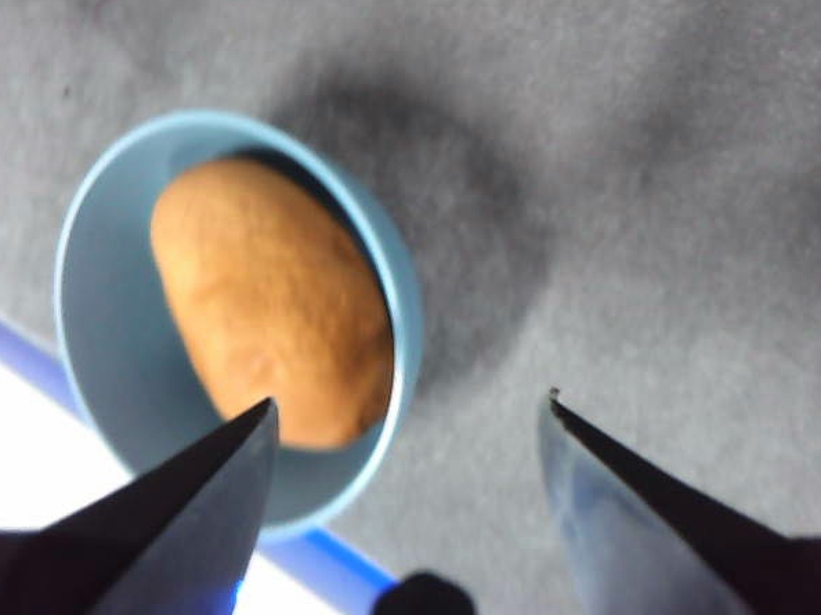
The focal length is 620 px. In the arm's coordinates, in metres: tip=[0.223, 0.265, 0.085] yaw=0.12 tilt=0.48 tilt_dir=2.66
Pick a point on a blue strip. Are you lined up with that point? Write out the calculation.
Blue strip: pixel (317, 557)
Where the gripper would land: (506, 349)
Offset right in the image ~ -0.077 m
Offset up in the image ~ -0.092 m
Image right, in the arm's axes = (cos(yaw), sin(yaw)) = (cos(0.12), sin(0.12)) = (0.993, 0.120)
Image up, in the arm's axes = (-sin(yaw), cos(yaw)) = (-0.120, 0.993)
Move = offset right * image right + offset up * image up = -0.077 * (0.993, 0.120) + (-0.092) * (-0.120, 0.993) = (-0.065, -0.101) m
Goal = tip + move = (0.223, 0.265) + (-0.065, -0.101) = (0.158, 0.164) m
Length of the move = sqrt((-0.065)**2 + (-0.101)**2) = 0.120 m
Lined up (within 0.02 m)? 0.120 >= 0.02, so no
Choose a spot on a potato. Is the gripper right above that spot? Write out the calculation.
Potato: pixel (277, 304)
Where the gripper would land: (506, 349)
Offset right in the image ~ -0.048 m
Offset up in the image ~ 0.019 m
Image right, in the arm's axes = (cos(yaw), sin(yaw)) = (cos(0.12), sin(0.12)) = (0.993, 0.120)
Image up, in the arm's axes = (-sin(yaw), cos(yaw)) = (-0.120, 0.993)
Move = offset right * image right + offset up * image up = -0.048 * (0.993, 0.120) + 0.019 * (-0.120, 0.993) = (-0.050, 0.013) m
Goal = tip + move = (0.223, 0.265) + (-0.050, 0.013) = (0.173, 0.278) m
Length of the move = sqrt((-0.050)**2 + 0.013**2) = 0.052 m
Lined up (within 0.02 m)? 0.052 >= 0.02, so no
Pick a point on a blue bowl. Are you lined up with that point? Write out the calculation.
Blue bowl: pixel (138, 391)
Where the gripper would land: (506, 349)
Offset right in the image ~ -0.116 m
Offset up in the image ~ -0.017 m
Image right, in the arm's axes = (cos(yaw), sin(yaw)) = (cos(0.12), sin(0.12)) = (0.993, 0.120)
Image up, in the arm's axes = (-sin(yaw), cos(yaw)) = (-0.120, 0.993)
Move = offset right * image right + offset up * image up = -0.116 * (0.993, 0.120) + (-0.017) * (-0.120, 0.993) = (-0.113, -0.031) m
Goal = tip + move = (0.223, 0.265) + (-0.113, -0.031) = (0.110, 0.234) m
Length of the move = sqrt((-0.113)**2 + (-0.031)**2) = 0.117 m
Lined up (within 0.02 m)? 0.117 >= 0.02, so no
